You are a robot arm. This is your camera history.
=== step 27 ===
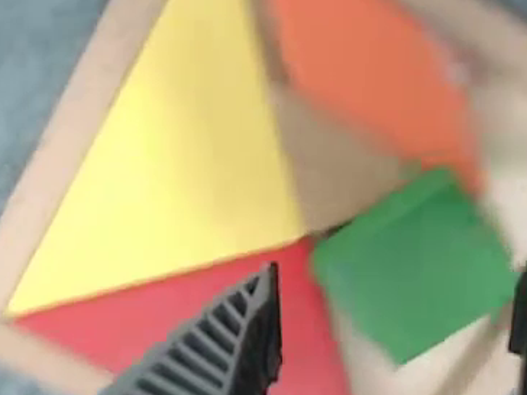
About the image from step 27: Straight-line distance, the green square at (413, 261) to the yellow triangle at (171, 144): 0.06 m.
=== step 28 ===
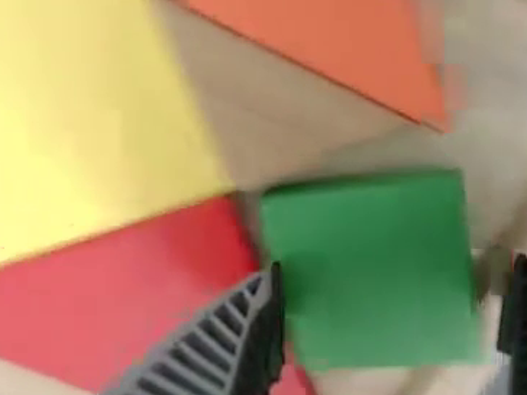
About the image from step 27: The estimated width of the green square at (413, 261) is 0.04 m.
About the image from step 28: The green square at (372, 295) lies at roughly 0.12 m from the camera.
